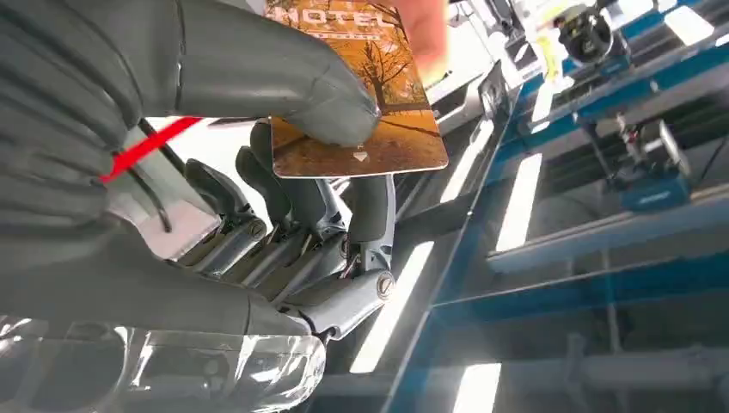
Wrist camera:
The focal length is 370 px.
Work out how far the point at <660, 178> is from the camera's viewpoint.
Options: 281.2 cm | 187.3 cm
187.3 cm
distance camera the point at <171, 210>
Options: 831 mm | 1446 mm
1446 mm
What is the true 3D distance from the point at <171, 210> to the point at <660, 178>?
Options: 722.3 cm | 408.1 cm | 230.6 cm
230.6 cm
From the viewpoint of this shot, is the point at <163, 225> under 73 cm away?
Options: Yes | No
No
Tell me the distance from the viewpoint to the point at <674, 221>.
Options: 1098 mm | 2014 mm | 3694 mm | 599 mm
2014 mm
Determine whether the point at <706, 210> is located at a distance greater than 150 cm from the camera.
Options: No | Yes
Yes
